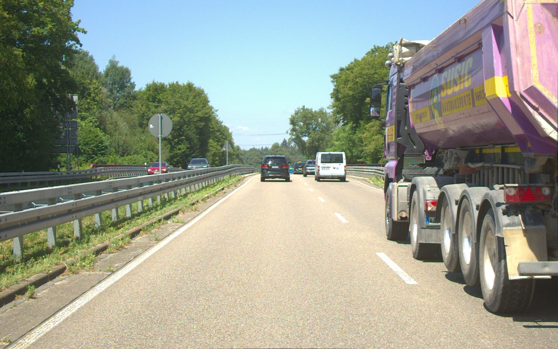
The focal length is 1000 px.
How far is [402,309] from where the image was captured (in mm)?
10198

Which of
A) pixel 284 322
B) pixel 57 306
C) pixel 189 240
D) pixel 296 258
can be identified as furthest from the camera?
pixel 189 240

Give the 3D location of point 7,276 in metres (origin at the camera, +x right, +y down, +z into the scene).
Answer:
(-3.15, 1.23, 11.62)

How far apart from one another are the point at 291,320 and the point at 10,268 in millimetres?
4400

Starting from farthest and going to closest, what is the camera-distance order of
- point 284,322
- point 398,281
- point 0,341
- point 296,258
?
point 296,258 > point 398,281 > point 284,322 > point 0,341

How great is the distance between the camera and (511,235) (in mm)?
9295

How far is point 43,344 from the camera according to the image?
26.6ft

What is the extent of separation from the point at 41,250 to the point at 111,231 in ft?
13.2

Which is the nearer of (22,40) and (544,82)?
(544,82)

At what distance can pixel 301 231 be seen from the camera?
825 inches

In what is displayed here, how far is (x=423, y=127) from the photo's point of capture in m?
16.8

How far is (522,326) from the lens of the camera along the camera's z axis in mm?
8569

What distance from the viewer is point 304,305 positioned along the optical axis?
10.4 metres

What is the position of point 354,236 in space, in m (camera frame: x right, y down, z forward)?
(1.53, 1.28, 19.67)

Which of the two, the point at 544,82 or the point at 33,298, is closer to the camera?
the point at 544,82

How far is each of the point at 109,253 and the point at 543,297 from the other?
855cm

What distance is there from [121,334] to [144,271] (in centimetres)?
491

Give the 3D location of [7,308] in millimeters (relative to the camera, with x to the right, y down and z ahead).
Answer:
(-2623, 1328, 9680)

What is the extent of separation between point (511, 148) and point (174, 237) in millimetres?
9023

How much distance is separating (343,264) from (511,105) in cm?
558

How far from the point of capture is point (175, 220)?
23661 millimetres

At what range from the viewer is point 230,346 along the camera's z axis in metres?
8.10

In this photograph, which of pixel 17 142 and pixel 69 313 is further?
pixel 17 142
